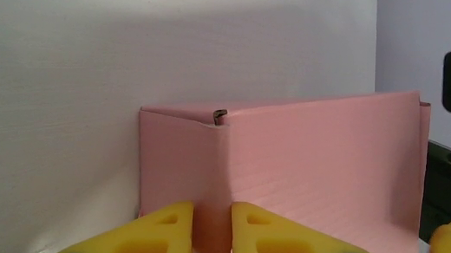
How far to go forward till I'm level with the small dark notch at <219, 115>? 1.6 cm
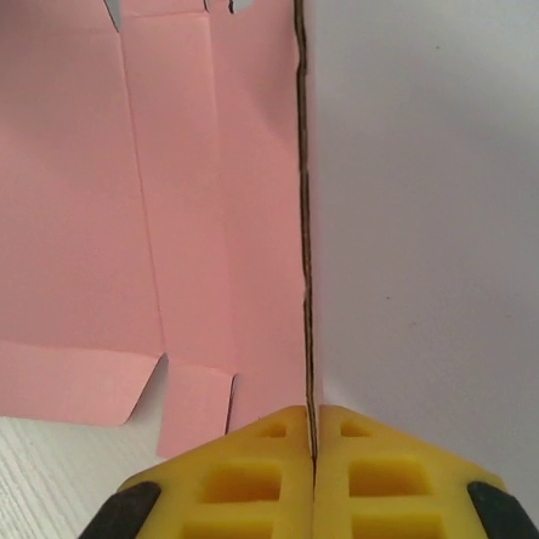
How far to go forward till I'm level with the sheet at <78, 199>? 11.9 cm
